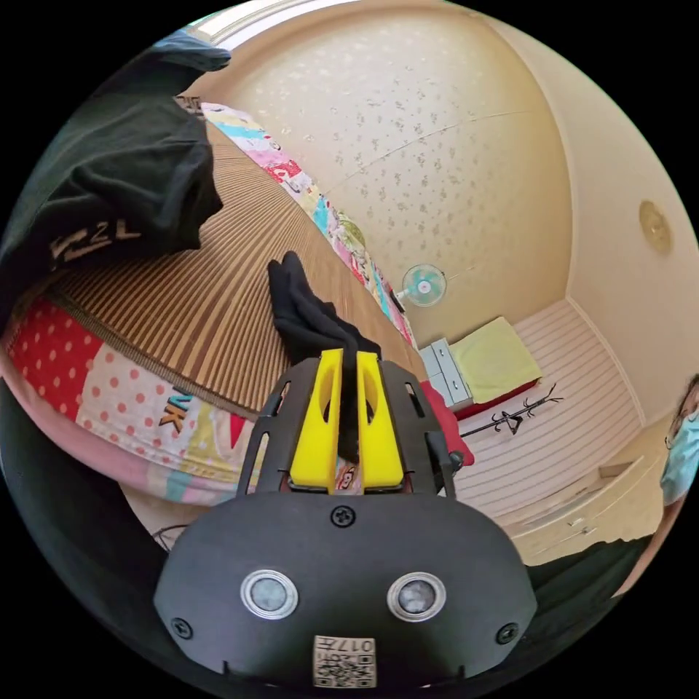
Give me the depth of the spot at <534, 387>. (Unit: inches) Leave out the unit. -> 96.2
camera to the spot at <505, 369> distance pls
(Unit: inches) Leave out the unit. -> 102.1
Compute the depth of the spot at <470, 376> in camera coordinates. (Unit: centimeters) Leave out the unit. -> 287.8
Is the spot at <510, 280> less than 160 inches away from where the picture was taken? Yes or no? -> yes
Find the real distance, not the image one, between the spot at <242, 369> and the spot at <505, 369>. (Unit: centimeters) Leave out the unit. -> 339.1
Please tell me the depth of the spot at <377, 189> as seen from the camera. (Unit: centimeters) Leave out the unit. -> 160.8
